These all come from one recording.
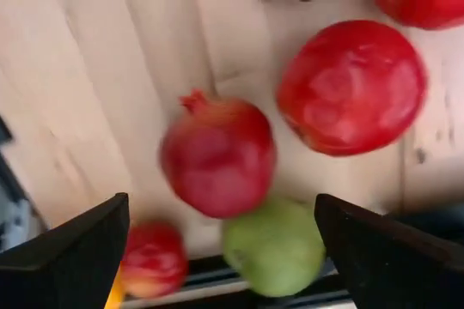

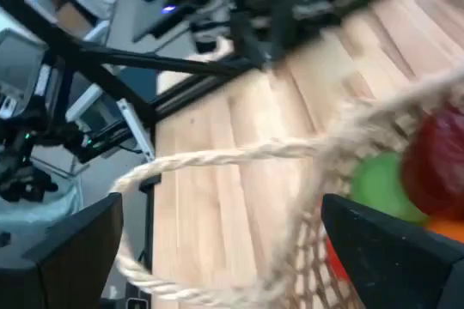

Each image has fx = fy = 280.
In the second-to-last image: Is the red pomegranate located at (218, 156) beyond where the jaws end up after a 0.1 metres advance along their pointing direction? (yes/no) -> no
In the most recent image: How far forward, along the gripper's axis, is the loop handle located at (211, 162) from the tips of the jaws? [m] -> 0.071 metres
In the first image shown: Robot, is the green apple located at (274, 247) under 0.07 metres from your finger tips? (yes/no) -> no
